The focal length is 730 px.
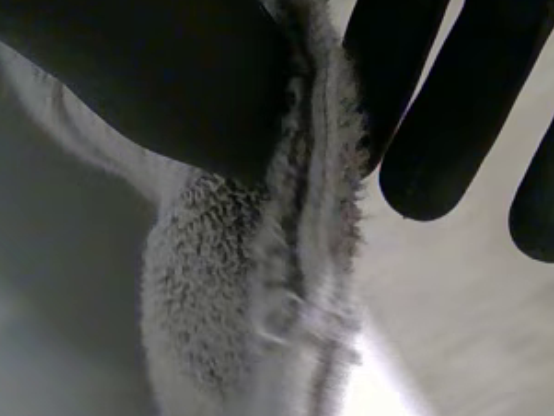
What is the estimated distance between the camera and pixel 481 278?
577mm

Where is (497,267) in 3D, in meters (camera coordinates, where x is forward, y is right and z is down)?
(0.571, 0.178, 0.048)

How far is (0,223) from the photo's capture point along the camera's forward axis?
34.2 centimetres

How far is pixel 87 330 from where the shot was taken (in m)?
0.344

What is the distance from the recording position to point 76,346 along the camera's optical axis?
1.090 ft

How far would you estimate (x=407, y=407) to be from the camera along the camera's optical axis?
1.932 ft

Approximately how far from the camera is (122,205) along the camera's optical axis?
42.5 cm

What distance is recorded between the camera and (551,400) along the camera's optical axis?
56.5cm

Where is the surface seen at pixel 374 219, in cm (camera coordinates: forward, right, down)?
(60.9, 8.3, 1.0)

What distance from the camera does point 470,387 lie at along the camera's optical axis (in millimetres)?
590

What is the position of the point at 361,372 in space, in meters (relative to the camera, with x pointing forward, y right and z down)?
(0.554, 0.066, 0.128)

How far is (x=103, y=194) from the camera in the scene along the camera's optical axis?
0.416 m
